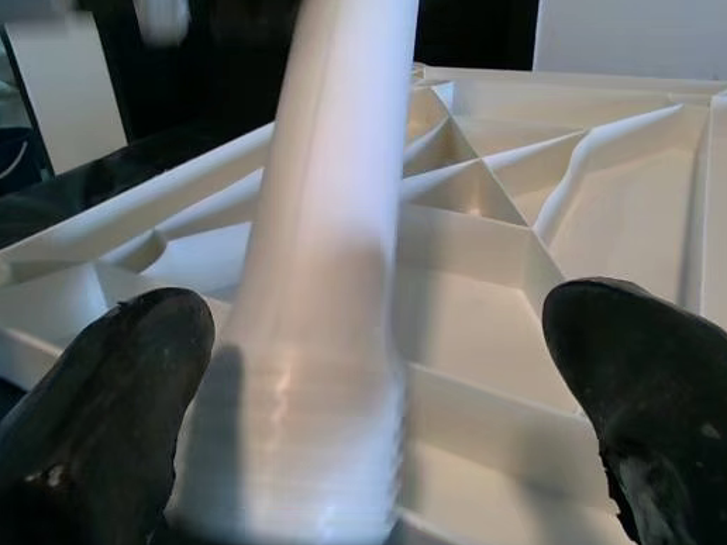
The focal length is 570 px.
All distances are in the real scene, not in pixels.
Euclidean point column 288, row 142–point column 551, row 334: 0.075 metres
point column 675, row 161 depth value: 0.372 metres
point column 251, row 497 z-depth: 0.090 metres
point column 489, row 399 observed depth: 0.144 metres
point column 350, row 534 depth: 0.091 metres
